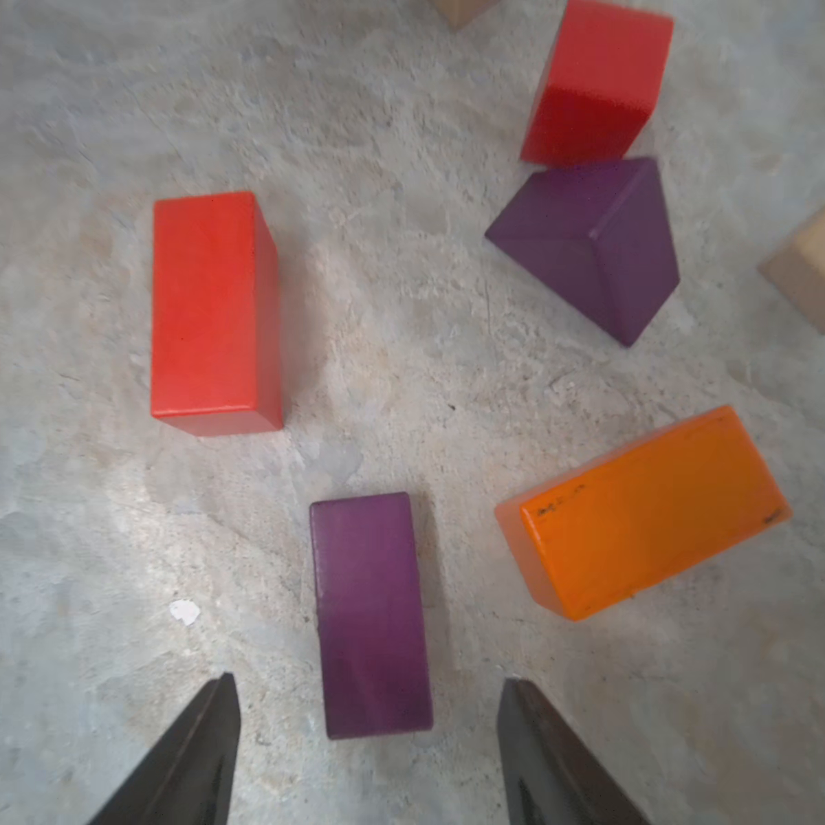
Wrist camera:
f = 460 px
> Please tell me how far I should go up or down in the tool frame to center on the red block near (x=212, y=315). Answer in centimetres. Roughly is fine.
Up by 6cm
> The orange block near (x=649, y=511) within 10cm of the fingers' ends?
Yes
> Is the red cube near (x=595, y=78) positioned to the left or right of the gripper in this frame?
Right
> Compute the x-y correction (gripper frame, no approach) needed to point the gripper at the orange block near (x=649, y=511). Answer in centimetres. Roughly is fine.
Right by 7cm and up by 2cm
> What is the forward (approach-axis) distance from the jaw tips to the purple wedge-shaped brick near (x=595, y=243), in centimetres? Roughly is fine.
7cm
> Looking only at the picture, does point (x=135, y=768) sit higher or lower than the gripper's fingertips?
Lower
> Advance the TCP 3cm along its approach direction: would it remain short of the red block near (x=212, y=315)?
Yes
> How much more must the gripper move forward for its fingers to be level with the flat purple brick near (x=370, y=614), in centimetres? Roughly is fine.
3cm
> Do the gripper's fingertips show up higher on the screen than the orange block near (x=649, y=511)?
No
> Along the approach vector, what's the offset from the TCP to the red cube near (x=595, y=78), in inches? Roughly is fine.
4in
